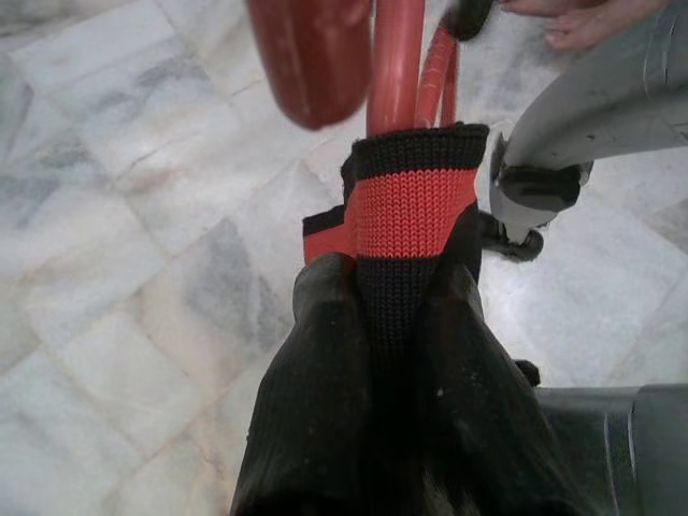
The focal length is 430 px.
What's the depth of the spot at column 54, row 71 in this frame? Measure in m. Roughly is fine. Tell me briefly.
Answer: It's 0.88 m away.
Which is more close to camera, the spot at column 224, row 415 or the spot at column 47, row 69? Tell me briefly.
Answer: Pretty sure it's the spot at column 224, row 415.
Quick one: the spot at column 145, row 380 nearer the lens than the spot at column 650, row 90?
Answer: nope
